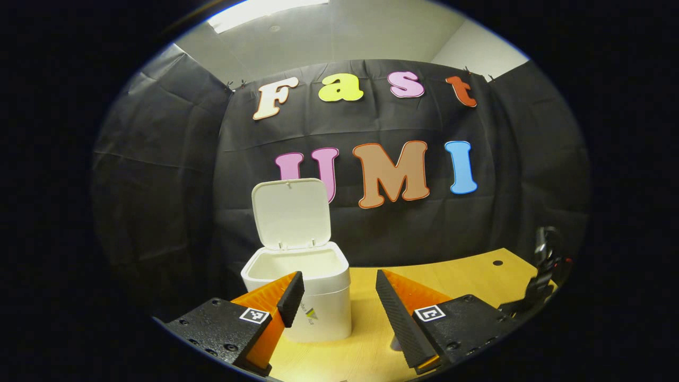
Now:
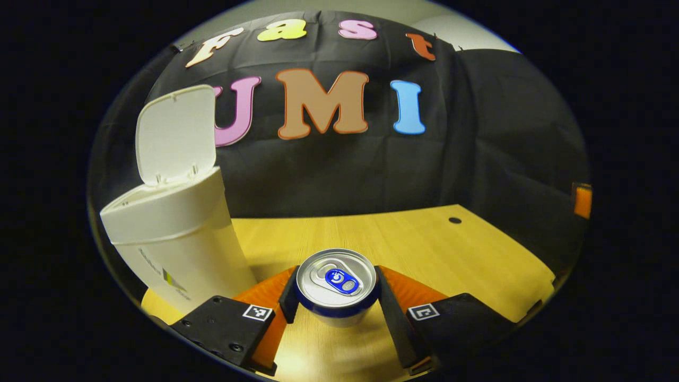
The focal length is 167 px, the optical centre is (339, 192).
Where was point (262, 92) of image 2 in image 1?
[340, 162]
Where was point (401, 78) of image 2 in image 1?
[453, 138]
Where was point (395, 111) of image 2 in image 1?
[451, 174]
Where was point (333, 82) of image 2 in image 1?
[400, 154]
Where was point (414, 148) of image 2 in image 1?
[468, 205]
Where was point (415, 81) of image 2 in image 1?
[465, 139]
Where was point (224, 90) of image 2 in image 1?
[305, 157]
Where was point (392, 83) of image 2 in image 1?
[446, 144]
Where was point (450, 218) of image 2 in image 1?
[494, 262]
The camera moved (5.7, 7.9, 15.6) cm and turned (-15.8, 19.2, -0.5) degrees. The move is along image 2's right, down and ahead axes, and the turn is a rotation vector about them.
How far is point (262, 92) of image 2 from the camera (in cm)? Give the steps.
Same point in image 1: (340, 162)
Lens distortion: too large to triangulate
Depth: about 44.6 cm
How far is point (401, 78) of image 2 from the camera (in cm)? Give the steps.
Same point in image 1: (453, 138)
Lens distortion: too large to triangulate
Depth: about 48.0 cm
